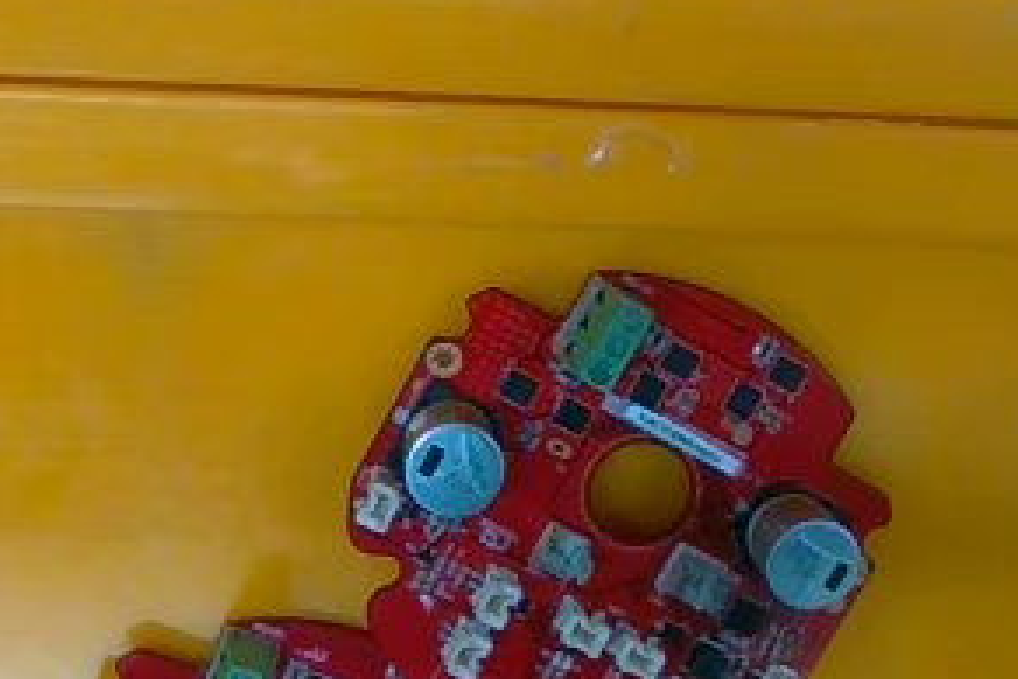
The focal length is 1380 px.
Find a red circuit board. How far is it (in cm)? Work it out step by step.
Pixel: (533, 624)
Edges: (397, 405), (826, 640)
Apparent size = sqrt((826 - 397)^2 + (640 - 405)^2) = 489 px
Real size ≈ 8.9 cm
Depth = focal length * real size / apparent size = 1380 * 8.9 / 489 = 25.1 cm
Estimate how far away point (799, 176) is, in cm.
16.4
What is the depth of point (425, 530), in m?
0.24
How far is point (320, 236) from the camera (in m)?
0.23
